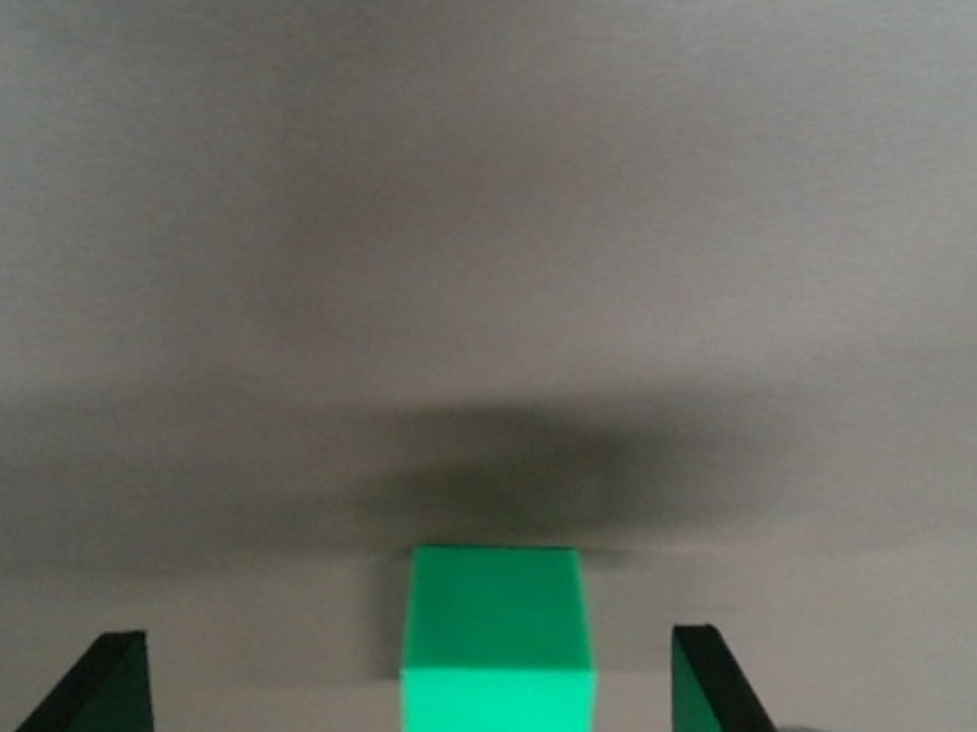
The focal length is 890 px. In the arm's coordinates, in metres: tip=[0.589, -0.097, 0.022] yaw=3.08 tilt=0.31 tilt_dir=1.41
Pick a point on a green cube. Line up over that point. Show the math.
Green cube: at (498, 678)
Spot straight below the gripper: (413, 636)
Error right in the picture ~ 0.016 m
Error up in the picture ~ -0.002 m
Picture right, in the arm's axes = (cos(yaw), sin(yaw)) = (cos(3.08), sin(3.08)) = (-0.998, 0.062)
Picture up, in the arm's axes = (-sin(yaw), cos(yaw)) = (-0.062, -0.998)
Move = error right * picture right + error up * picture up = 0.016 * (-0.998, 0.062) + (-0.002) * (-0.062, -0.998) = (-0.016, 0.003) m
New position = tip + move = (0.589, -0.097) + (-0.016, 0.003) = (0.573, -0.094) m
Length of the move = sqrt((-0.016)**2 + 0.003**2) = 0.016 m
Lined up before moving (within 0.02 m)? 0.016 < 0.02, so yes
